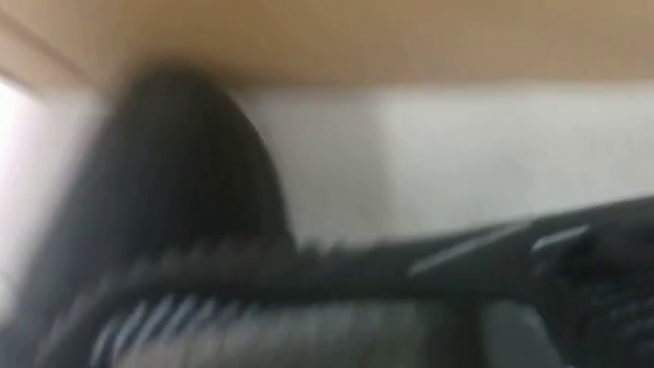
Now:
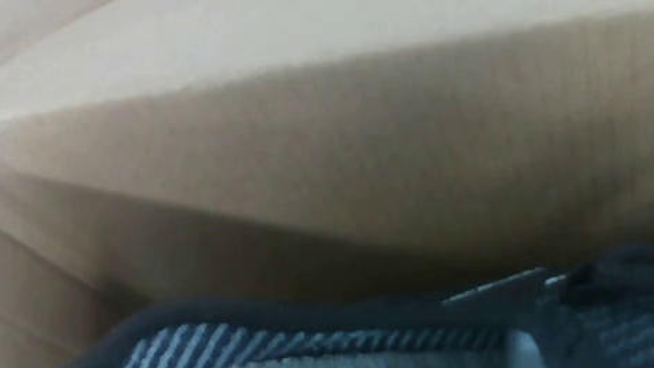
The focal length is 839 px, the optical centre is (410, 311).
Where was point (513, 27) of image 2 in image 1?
out of view
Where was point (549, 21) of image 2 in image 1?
out of view
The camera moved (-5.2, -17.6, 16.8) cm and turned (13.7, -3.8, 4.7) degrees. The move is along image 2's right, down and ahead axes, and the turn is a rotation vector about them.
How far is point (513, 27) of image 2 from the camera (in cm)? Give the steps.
In image 1: out of view, so can't triangulate
Depth by eye ≈ 15.3 cm
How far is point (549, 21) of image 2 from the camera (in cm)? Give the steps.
In image 1: out of view, so can't triangulate
Depth by eye ≈ 15.1 cm
